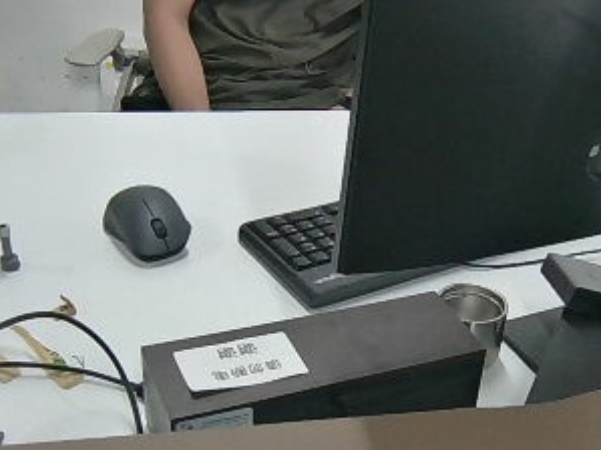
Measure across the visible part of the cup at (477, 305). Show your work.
True span ≈ 5.8 cm
Endpoints: (462, 283), (501, 341)
Apparent span = √((501 - 462)² + (341 - 283)²) = 70 px
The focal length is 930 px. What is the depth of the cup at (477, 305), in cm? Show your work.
Depth = focal length · true span / apparent span = 930 · 5.8 / 70 = 77.1 cm
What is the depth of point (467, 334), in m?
0.669
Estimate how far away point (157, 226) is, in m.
0.846
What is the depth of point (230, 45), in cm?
153.4
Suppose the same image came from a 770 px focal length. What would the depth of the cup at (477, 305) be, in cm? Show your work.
Depth = focal length · true span / apparent span = 770 · 5.8 / 70 = 63.8 cm
